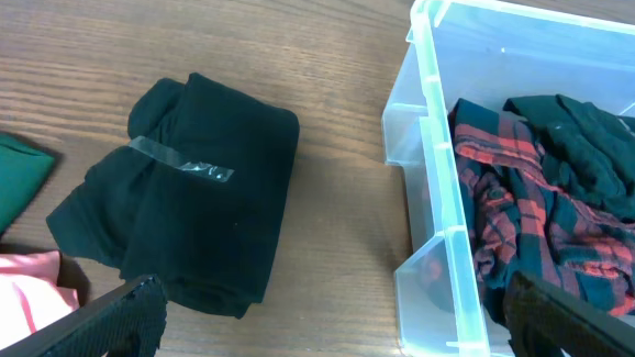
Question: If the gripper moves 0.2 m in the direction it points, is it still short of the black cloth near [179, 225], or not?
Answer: no

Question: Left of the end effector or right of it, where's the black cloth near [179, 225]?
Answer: left

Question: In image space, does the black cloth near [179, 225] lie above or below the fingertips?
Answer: above

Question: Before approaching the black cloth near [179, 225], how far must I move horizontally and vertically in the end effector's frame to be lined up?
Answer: 0.101 m left, 0.073 m down

